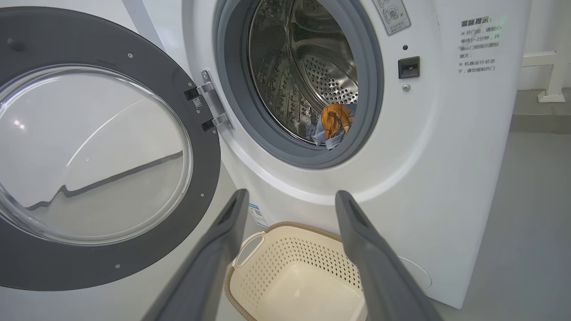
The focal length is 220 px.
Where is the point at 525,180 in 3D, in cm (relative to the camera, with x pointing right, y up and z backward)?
(64.4, -6.3, -56.0)

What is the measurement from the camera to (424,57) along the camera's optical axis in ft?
0.737

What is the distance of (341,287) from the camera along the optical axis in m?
0.510

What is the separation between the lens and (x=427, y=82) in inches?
9.20

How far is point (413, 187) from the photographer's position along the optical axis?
11.69 inches

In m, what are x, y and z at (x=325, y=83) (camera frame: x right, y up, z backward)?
(0.114, 0.210, -0.625)

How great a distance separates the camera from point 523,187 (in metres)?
0.545

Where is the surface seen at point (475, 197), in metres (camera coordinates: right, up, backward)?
(0.225, -0.047, -0.253)

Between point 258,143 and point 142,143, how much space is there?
0.235m

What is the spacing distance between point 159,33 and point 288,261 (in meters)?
0.612

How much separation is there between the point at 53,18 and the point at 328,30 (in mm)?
532

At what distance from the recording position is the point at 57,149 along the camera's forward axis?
362 millimetres

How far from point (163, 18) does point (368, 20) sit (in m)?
0.395

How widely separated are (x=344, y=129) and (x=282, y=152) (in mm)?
134

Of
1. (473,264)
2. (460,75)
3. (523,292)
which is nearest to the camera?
(460,75)

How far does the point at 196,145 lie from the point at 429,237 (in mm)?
477

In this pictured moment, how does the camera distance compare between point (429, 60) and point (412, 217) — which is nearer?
point (429, 60)

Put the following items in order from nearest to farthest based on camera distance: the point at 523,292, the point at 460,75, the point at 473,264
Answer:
the point at 460,75, the point at 473,264, the point at 523,292

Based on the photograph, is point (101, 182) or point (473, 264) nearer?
point (473, 264)

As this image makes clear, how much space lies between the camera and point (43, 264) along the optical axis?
0.350 metres

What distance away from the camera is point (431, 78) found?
0.228m

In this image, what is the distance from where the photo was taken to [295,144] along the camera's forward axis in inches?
18.98

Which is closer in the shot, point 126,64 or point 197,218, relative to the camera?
point 126,64
